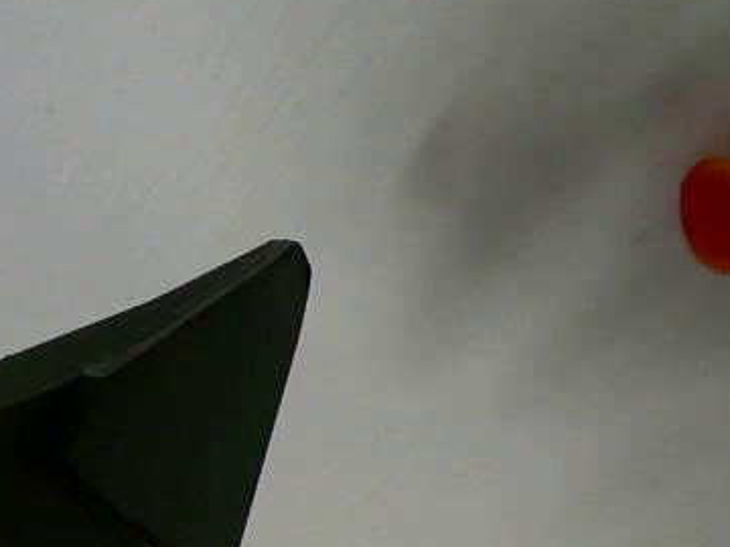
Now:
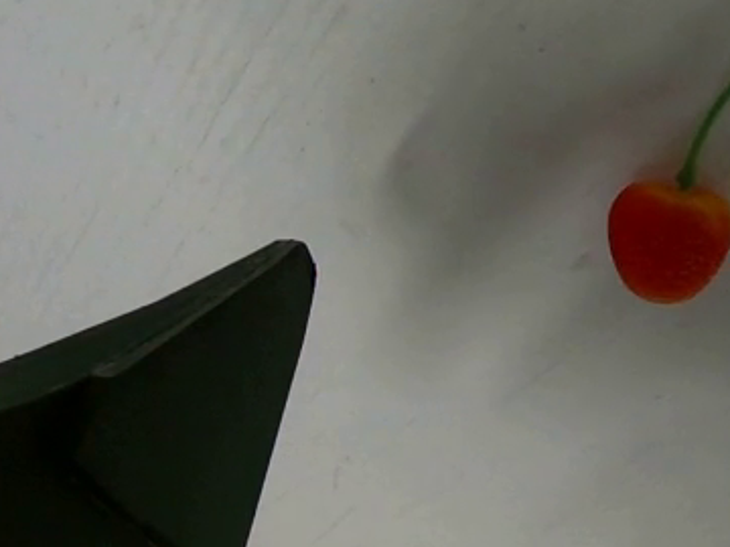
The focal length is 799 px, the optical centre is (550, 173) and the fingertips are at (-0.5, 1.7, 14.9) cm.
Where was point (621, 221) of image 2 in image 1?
[692, 194]
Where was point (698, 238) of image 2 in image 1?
out of view
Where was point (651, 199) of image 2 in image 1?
[723, 174]
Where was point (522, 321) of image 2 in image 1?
[573, 295]
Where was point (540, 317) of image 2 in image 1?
[593, 291]
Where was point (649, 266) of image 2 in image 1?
[719, 238]
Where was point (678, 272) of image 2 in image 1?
out of view
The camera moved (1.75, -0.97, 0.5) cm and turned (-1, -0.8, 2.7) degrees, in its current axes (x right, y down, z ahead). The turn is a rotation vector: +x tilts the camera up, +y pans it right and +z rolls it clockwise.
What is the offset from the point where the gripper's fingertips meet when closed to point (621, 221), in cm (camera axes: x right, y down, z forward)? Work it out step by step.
In image 1: (692, 194)
Lens distortion: small
Without the rotation = (692, 194) rotated by (1, 0.8, -2.7) degrees = (704, 173)
Parallax in x = 704 - 621 = 83 px
Pixels from centre = 704 - 550 = 154 px
Depth = (focal length * move right - pixels from centre * move ahead) / parallax = (799 * 1.75 - 154 * 0.5) / 83 = (1398.25 - 77) / 83 = 1321.25 / 83 = 15.9 cm
Right of the camera = (x - centre x) * depth / focal length = (621 - 550) * 15.9 / 799 = 1.4 cm
Down from the camera = (y - centre y) * depth / focal length = (221 - 173) * 15.9 / 799 = 1.0 cm
Offset = (right, down, depth) - fingertips = (1.4, 1.0, 15.9) - (-0.5, 1.7, 14.9) = (1.9, -0.7, 1.0) cm
Between the fingers? maybe
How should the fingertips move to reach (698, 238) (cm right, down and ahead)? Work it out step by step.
In image 1: out of view, so can't triangulate
Estimated depth: about 15.2 cm
Right of the camera = (x - centre x) * depth / focal length = (698 - 550) * 15.2 / 799 = 2.8 cm
Down from the camera = (y - centre y) * depth / focal length = (238 - 173) * 15.2 / 799 = 1.2 cm
Offset = (right, down, depth) - fingertips = (2.8, 1.2, 15.2) - (-0.5, 1.7, 14.9) = (3.3, -0.5, 0.3) cm
Between the fingers? maybe
